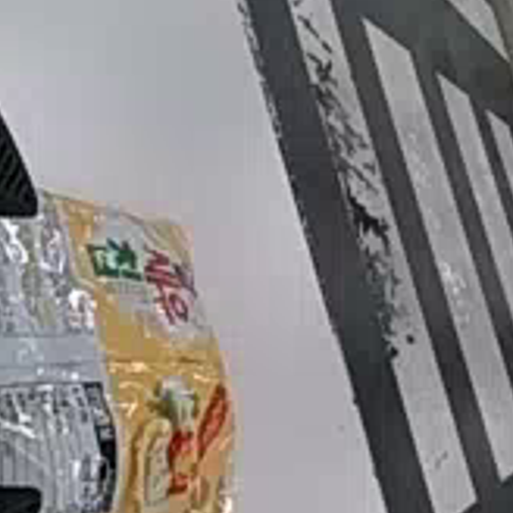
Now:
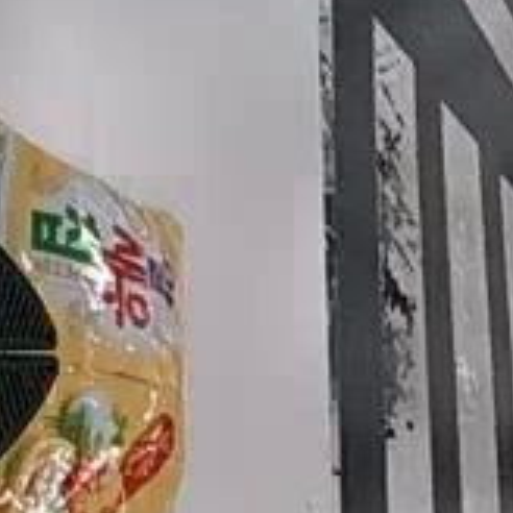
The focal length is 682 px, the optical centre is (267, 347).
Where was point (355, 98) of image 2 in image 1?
[278, 38]
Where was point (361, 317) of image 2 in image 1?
[340, 250]
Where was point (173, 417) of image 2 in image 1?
[224, 386]
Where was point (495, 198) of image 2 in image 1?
[439, 101]
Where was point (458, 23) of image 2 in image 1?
out of view
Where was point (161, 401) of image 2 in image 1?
[213, 375]
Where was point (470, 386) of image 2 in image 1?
[458, 287]
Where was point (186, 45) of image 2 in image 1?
[131, 61]
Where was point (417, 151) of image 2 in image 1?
[352, 74]
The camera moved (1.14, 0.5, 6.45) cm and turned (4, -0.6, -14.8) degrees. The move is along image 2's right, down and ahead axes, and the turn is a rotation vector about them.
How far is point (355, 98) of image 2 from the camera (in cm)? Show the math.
Match in image 1: (278, 38)
Lens distortion: small
Corrected for the turn = (278, 38) rotated by (-4, 0.6, 14.8) degrees = (355, 106)
Parallax in y = 106 − 98 = 8 px, too small to triangulate
Depth by eye ≈ 242.9 cm
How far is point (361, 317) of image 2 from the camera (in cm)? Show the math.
Match in image 1: (340, 250)
Lens distortion: small
Corrected for the turn = (340, 250) rotated by (-4, 0.6, 14.8) degrees = (363, 320)
Parallax in y = 320 − 317 = 3 px, too small to triangulate
Depth by eye ≈ 228.0 cm
